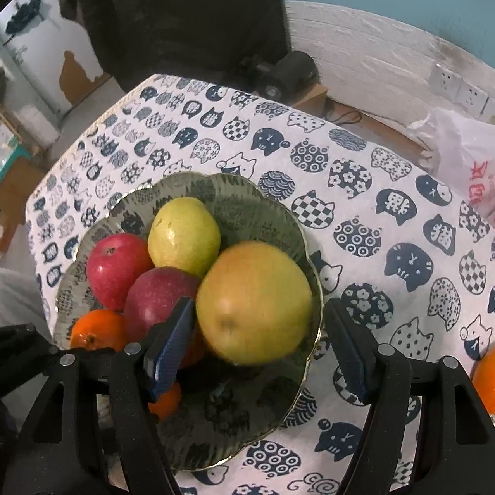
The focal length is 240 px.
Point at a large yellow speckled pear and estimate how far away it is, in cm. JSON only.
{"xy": [184, 235], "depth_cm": 17.0}
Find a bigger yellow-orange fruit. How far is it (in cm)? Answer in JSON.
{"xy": [253, 298], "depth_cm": 10.2}
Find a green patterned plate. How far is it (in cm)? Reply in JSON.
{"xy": [230, 406], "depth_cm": 14.9}
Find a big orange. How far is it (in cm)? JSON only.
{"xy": [96, 329], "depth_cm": 14.4}
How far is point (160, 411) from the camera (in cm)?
12.8
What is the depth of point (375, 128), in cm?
69.5
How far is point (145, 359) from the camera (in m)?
0.07
